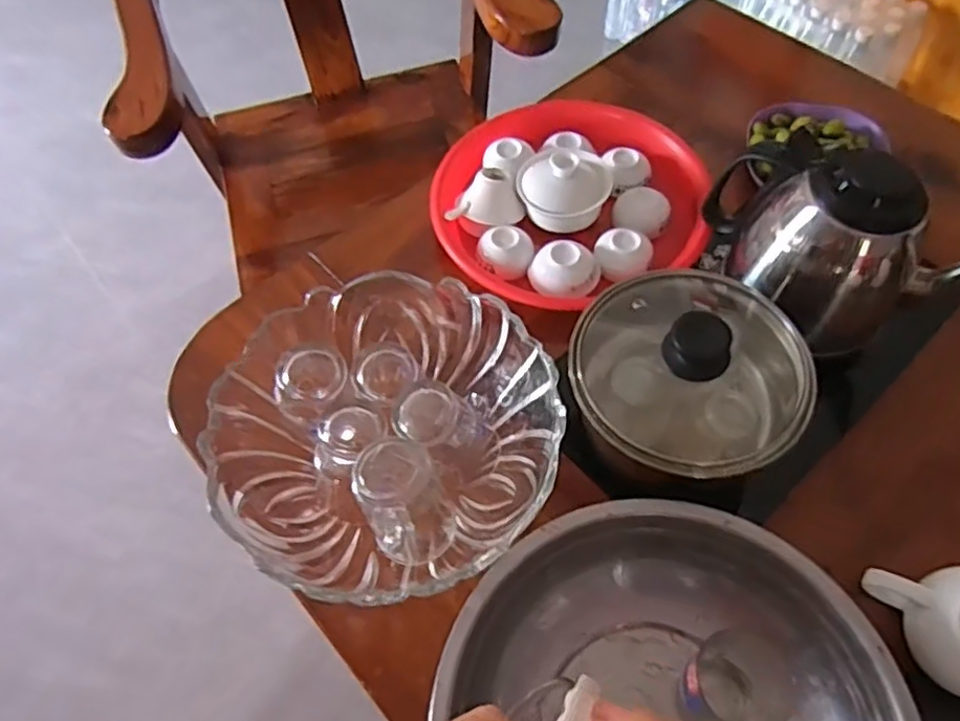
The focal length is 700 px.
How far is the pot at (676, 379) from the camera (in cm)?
51.3
